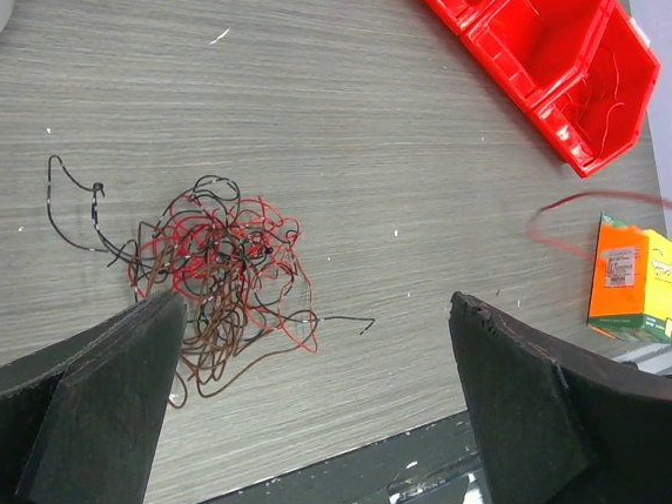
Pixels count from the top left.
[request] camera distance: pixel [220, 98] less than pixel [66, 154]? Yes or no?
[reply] No
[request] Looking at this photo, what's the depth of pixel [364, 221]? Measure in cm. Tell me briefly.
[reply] Depth: 44 centimetres.
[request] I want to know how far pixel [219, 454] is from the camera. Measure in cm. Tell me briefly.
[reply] The depth is 36 centimetres.
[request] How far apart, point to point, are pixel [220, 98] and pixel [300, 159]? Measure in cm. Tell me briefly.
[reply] Around 9 centimetres, point to point.
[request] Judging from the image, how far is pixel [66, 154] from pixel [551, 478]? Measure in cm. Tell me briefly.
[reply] They're about 35 centimetres apart.
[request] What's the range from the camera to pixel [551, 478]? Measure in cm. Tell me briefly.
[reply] Looks like 9 centimetres.
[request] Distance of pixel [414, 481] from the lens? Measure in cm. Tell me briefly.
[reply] The camera is 44 centimetres from pixel [414, 481].
